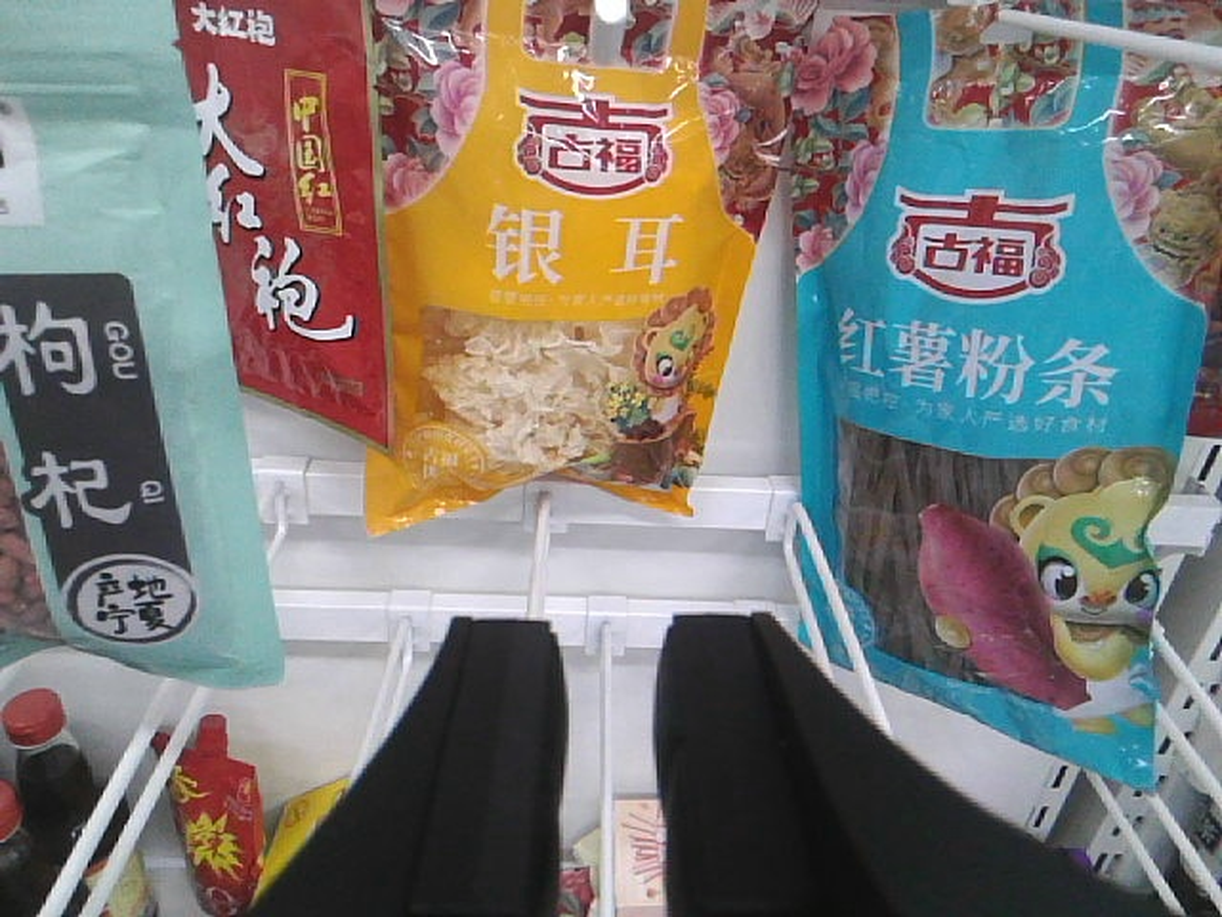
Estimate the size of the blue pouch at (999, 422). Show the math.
Actual span ≈ 33.3 cm
Endpoints: (999, 46), (999, 728)
Span in pixels = 728 - 46 = 682 px
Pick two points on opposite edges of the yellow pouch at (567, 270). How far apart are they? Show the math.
Actual span ≈ 16.8 cm
Endpoints: (389, 256), (743, 284)
Span in pixels = √((743 - 389)² + (284 - 256)²) = 355 px
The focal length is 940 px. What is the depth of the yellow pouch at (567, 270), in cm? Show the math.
Depth = focal length · actual span / span in pixels = 940 · 16.8 / 355 = 44.5 cm
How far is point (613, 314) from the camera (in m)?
0.43
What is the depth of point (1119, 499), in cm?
41.8
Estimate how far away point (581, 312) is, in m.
0.43
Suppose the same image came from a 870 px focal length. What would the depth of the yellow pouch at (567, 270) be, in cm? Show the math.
Depth = focal length · actual span / span in pixels = 870 · 16.8 / 355 = 41.2 cm
